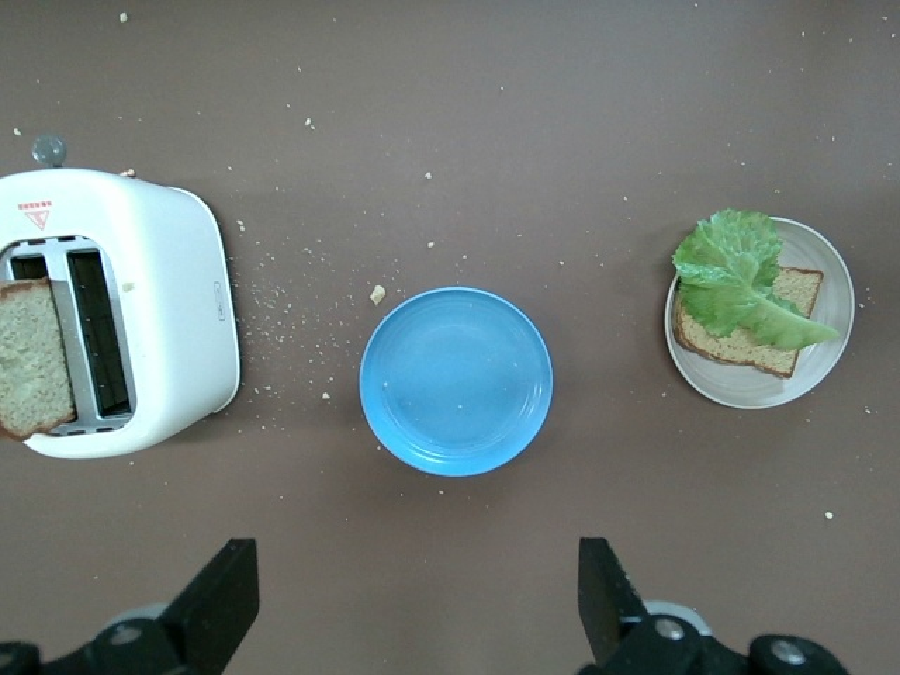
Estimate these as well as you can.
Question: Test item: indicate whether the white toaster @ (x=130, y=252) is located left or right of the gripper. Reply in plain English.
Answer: To grasp the white toaster @ (x=130, y=252), the jaws have to slide left.

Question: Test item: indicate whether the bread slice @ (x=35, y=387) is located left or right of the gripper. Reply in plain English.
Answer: To grasp the bread slice @ (x=35, y=387), the jaws have to slide left.

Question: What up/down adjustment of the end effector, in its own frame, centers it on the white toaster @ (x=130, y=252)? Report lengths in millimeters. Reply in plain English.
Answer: The up/down move of the end effector in its own frame that lines it up with the white toaster @ (x=130, y=252) is 109 mm up.

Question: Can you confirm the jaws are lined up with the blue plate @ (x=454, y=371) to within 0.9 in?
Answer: Yes

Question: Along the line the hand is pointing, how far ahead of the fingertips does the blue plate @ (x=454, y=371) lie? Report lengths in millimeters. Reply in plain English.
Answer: The approach depth from the fingertips to the blue plate @ (x=454, y=371) is about 414 mm.

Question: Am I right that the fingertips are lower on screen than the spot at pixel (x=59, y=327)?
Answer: Yes.

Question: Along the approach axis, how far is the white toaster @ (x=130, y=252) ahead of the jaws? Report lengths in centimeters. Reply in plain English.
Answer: To be level with the white toaster @ (x=130, y=252), the gripper must still advance 24.6 cm.

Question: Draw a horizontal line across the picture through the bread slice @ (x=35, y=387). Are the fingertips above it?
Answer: No.

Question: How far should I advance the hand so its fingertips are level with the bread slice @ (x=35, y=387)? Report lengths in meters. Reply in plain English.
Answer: The axial distance from the jaws to the bread slice @ (x=35, y=387) is 0.222 m.

